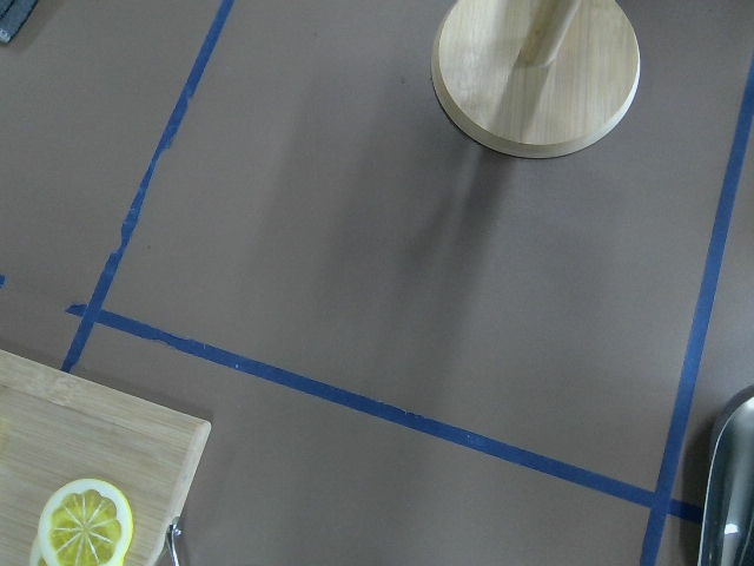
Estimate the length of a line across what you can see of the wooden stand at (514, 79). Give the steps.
True size ≈ 14.6 cm
Opposite edges: (434, 79), (637, 79)
Apparent size = 637 - 434 = 203 px
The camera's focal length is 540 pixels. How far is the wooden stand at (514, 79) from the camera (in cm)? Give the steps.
Depth = focal length * true size / apparent size = 540 * 14.6 / 203 = 38.8 cm
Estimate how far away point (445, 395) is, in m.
0.362
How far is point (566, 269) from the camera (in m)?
0.376
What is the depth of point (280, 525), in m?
0.350
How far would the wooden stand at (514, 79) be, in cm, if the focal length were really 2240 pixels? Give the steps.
Depth = focal length * true size / apparent size = 2240 * 14.6 / 203 = 161.1 cm
